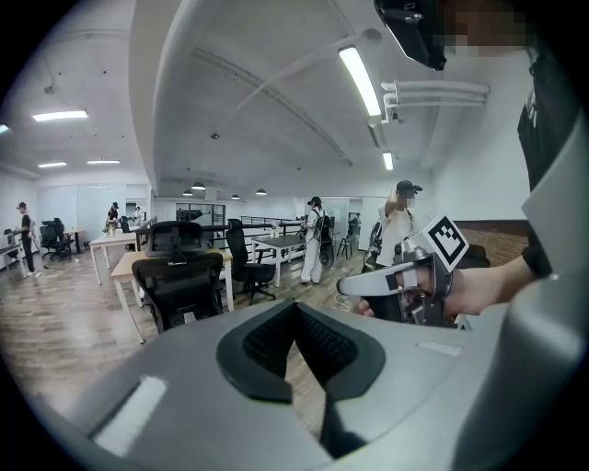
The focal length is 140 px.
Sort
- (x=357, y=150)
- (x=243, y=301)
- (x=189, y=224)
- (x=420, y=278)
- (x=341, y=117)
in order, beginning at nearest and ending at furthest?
(x=420, y=278)
(x=189, y=224)
(x=243, y=301)
(x=341, y=117)
(x=357, y=150)

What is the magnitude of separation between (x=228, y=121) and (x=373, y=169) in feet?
16.442

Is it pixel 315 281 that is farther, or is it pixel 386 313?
pixel 315 281

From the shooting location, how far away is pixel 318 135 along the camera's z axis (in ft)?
10.505

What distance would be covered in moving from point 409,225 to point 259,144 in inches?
181.07

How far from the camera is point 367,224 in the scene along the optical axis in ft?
16.407

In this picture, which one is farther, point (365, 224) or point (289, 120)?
point (365, 224)

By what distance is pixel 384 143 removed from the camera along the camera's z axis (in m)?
2.211

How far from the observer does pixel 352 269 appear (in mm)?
3309

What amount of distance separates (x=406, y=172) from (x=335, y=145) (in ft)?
9.180

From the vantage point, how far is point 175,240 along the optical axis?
0.574 m

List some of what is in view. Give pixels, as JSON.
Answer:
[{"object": "black mesh office chair", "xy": [178, 287]}, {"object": "pale wooden desk", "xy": [124, 263]}]

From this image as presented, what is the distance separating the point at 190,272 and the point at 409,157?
5.590 m

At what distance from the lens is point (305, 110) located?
2.346 meters

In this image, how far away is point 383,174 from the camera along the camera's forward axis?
4412mm

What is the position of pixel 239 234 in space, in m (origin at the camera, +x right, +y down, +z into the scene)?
(-0.830, 0.005, 1.995)

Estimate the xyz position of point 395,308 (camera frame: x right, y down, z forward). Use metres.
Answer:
(0.140, 0.105, 0.155)

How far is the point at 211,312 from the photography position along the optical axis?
34.52 inches
